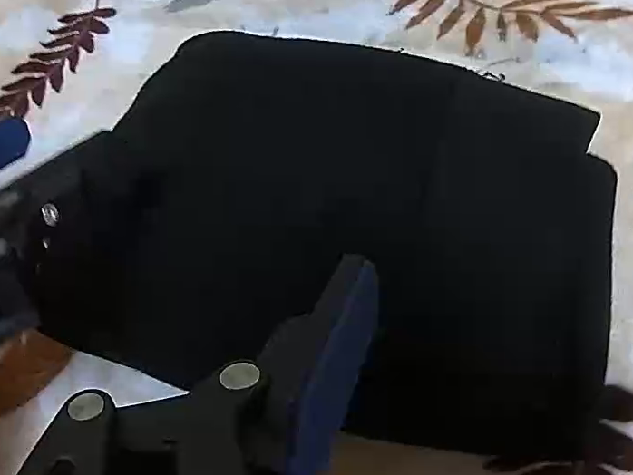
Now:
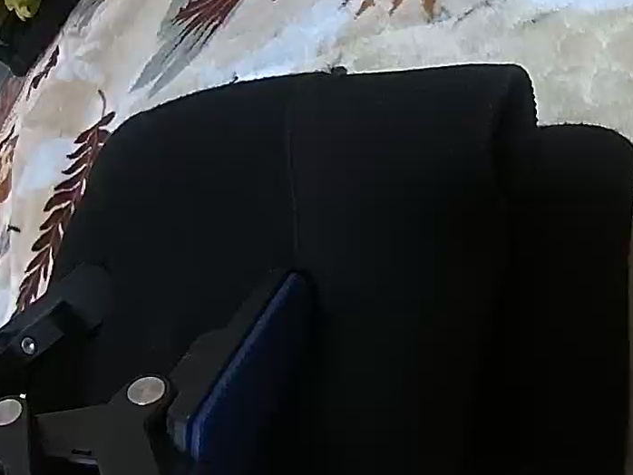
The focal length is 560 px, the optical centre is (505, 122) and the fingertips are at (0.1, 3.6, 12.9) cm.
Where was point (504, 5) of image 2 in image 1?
[531, 67]
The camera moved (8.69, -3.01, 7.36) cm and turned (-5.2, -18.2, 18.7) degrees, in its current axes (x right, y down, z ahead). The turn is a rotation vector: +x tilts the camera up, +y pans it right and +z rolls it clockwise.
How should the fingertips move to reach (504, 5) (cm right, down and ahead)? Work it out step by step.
Match in image 1: (531, 67)
Lens distortion: small
Without the rotation = (531, 67) rotated by (5.2, 18.2, -18.7) degrees = (687, -26)
Disparity in x = 687 - 504 = 183 px
Pixels from centre = 687 - 505 = 182 px
Depth = (focal length * move right - pixels from centre * move ahead) / disparity = (560 * 8.69 - 182 * 7.36) / 183 = (4866.4 - 1339.52) / 183 = 3526.88 / 183 = 19.3 cm
Right of the camera = (x - centre x) * depth / focal length = (504 - 505) * 19.3 / 560 = 0.0 cm
Down from the camera = (y - centre y) * depth / focal length = (5 - 122) * 19.3 / 560 = -4.0 cm
Offset = (right, down, depth) - fingertips = (0.0, -4.0, 19.3) - (0.1, 3.6, 12.9) = (-0.1, -7.6, 6.4) cm
Is that point where the fingertips would close? no
